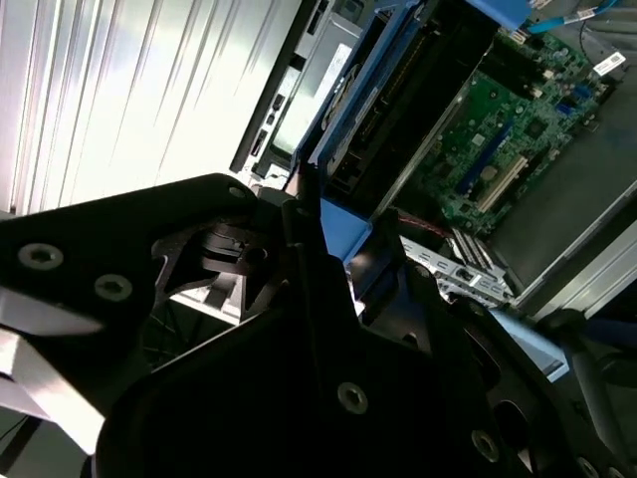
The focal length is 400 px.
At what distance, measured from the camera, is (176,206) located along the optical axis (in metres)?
0.090

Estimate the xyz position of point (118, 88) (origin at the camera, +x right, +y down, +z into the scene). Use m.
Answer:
(-0.248, -0.187, 0.488)

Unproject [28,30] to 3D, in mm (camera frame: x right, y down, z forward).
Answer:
(-340, -244, 459)

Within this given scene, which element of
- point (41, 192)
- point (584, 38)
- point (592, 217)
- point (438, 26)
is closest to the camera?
point (438, 26)

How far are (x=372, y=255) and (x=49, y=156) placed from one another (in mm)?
572

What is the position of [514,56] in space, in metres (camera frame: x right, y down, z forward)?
(0.220, -0.202, 0.436)

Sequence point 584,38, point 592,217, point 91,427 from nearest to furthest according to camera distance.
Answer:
point 91,427, point 592,217, point 584,38

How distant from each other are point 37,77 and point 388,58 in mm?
531

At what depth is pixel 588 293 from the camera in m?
0.623

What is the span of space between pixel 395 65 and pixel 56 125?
545 millimetres

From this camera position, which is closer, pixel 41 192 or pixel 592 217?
pixel 592 217

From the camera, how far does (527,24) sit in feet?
1.344

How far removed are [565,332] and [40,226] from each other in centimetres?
74.7

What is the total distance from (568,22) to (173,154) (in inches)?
18.68

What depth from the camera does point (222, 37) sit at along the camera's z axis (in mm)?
456

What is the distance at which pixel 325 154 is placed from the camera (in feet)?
0.501

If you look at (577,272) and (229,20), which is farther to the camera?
(229,20)

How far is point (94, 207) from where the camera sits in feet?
0.258

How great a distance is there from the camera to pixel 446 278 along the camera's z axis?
0.452 metres

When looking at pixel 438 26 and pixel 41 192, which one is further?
pixel 41 192

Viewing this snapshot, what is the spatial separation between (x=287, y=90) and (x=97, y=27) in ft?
0.958

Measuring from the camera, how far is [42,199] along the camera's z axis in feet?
1.883

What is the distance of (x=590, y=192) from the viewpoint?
0.413 m
